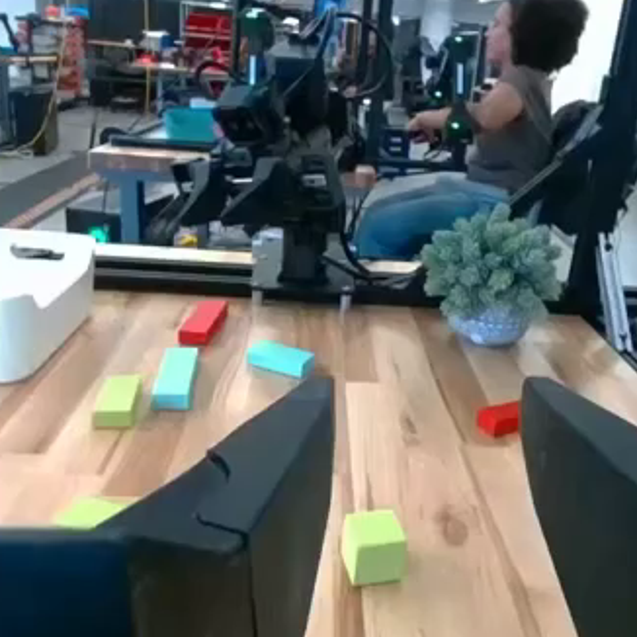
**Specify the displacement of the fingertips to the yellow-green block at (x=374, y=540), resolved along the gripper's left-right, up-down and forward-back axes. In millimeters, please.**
15 mm left / 196 mm down / 194 mm forward

